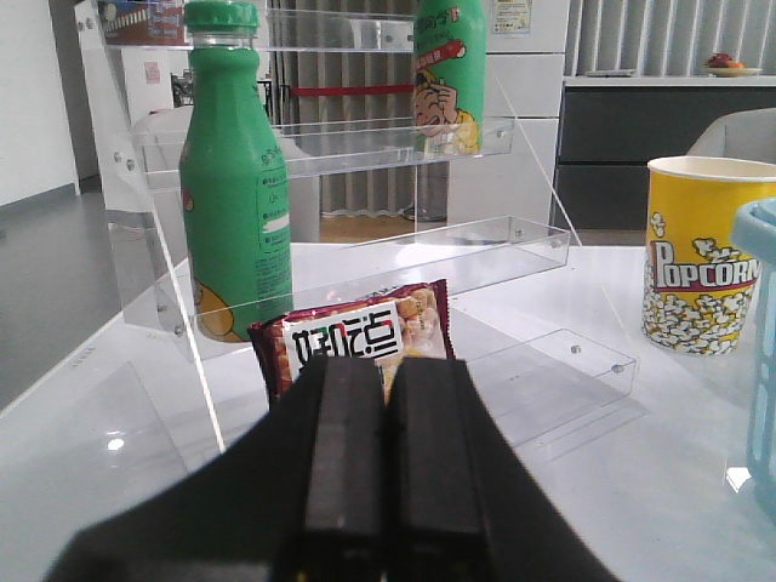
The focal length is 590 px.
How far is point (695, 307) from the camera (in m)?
0.560
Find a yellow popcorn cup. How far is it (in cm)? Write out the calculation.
Position in the image: (706, 255)
Opposite edges: (705, 355), (712, 158)
Span in the image = √((712 − 705)² + (355 − 158)²) = 197 px
Real span ≈ 19.2 cm
Depth = focal length × real span ÷ span in the image = 590 × 19.2 ÷ 197 = 57.5 cm
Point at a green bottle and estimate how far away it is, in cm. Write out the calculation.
Position in the image: (233, 182)
Opposite edges: (180, 172), (288, 168)
Span in the image = √((288 − 180)² + (172 − 168)²) = 108 px
Real span ≈ 6.4 cm
Depth = focal length × real span ÷ span in the image = 590 × 6.4 ÷ 108 = 35.0 cm
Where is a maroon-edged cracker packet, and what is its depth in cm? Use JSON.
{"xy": [354, 343], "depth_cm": 37.0}
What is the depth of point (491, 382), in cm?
53.2
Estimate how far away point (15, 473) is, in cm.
41.6
